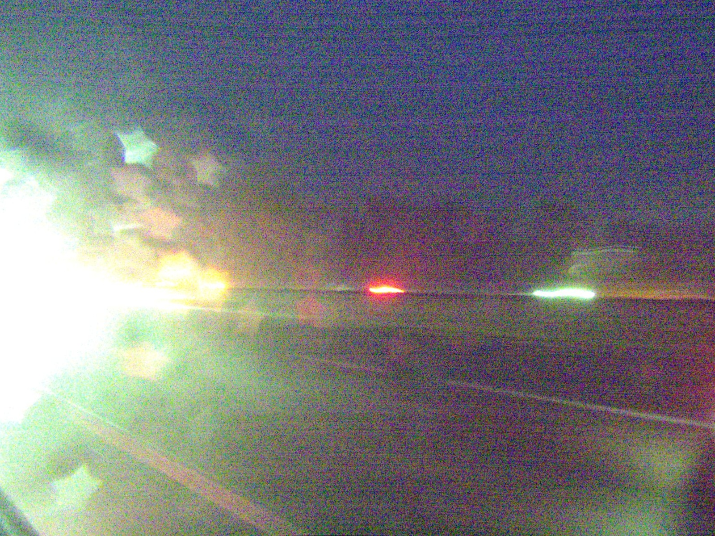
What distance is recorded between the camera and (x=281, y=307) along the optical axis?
15.2 metres

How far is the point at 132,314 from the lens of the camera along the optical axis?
17513mm

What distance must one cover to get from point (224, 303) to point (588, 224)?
113ft

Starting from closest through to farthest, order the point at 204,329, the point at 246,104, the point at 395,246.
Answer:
the point at 246,104 < the point at 204,329 < the point at 395,246

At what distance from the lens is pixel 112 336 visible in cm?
1089

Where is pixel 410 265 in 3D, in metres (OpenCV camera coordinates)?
(8.95, -0.29, 75.70)

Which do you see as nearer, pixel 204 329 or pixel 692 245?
pixel 204 329

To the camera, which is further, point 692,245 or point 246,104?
point 692,245

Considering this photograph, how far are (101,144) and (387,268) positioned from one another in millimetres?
71597

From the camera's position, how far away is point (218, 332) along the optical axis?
1142 cm

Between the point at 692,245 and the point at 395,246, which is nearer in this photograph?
the point at 692,245

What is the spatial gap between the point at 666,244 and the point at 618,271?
65.7 ft

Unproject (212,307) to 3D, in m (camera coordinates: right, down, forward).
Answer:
(-5.83, 1.56, 17.71)

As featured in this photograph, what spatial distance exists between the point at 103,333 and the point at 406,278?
61751 millimetres

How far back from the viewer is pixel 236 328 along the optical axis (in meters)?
12.0

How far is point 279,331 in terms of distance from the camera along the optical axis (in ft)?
37.4

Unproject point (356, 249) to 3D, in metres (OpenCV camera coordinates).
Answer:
(-0.22, -3.04, 77.93)

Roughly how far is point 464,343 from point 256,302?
27.7ft

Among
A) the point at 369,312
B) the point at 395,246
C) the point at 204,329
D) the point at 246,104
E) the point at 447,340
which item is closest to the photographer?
the point at 246,104

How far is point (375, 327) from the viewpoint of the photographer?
40.0ft

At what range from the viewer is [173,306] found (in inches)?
775

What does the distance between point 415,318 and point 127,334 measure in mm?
7451

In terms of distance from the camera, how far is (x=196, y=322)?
1375 centimetres
